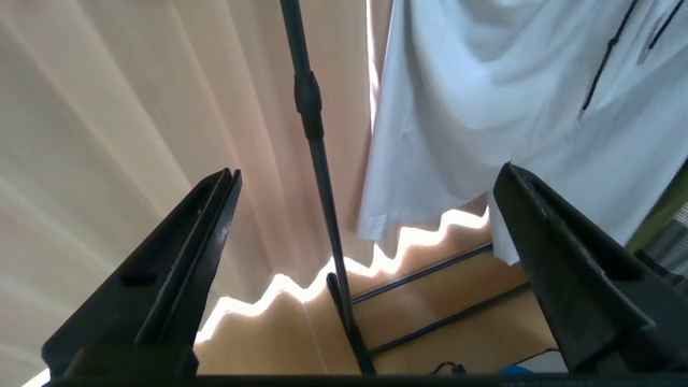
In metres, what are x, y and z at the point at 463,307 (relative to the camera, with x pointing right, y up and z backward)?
(0.367, -0.333, -1.034)

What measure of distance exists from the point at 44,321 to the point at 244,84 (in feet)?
2.514

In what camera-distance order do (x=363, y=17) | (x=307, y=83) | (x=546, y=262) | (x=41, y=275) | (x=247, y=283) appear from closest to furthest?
(x=546, y=262), (x=307, y=83), (x=363, y=17), (x=41, y=275), (x=247, y=283)

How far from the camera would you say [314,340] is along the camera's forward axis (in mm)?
1034

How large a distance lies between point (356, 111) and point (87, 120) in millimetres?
453

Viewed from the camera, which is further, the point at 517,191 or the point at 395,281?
the point at 395,281

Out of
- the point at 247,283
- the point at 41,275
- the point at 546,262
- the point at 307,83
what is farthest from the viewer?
the point at 247,283

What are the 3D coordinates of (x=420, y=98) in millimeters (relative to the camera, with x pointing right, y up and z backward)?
(130, 156, -563)

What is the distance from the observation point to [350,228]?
3.306 ft

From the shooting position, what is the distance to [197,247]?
0.378ft

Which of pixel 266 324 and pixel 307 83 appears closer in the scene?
pixel 307 83

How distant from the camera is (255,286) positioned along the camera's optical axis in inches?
41.38

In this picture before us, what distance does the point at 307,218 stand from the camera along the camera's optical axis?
890mm

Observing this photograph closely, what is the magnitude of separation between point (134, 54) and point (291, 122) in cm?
28.1

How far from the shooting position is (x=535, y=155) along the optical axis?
1.905ft

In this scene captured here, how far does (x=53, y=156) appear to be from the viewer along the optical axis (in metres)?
0.560

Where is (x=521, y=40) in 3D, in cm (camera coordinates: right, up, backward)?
(24.3, 20.7, -46.1)

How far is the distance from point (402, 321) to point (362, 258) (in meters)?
0.228

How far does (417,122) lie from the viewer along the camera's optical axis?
59.8 cm

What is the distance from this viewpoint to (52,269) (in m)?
0.720

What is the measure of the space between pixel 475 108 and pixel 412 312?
27.60 inches

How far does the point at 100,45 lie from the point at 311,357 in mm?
895

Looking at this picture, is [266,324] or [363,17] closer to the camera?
[363,17]
